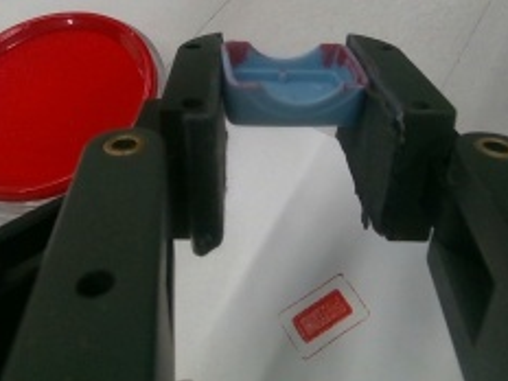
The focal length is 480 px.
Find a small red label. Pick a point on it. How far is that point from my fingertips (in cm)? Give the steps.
Where the fingertips would meet: pixel (272, 100), depth ≈ 10.8 cm
Small red label: pixel (331, 309), depth ≈ 13.0 cm
Forward = object depth - fingertip depth = 13.0 - 10.8 = 2.2 cm
Right of the fingertips ≈ 1.7 cm
Down from the fingertips ≈ 5.6 cm
Straight-line distance = √(forward² + right² + down²) = √(2.2² + 1.7² + 5.6²) = 6.3 cm
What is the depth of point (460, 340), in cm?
7.2
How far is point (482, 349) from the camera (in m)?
0.07
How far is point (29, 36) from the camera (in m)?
0.18
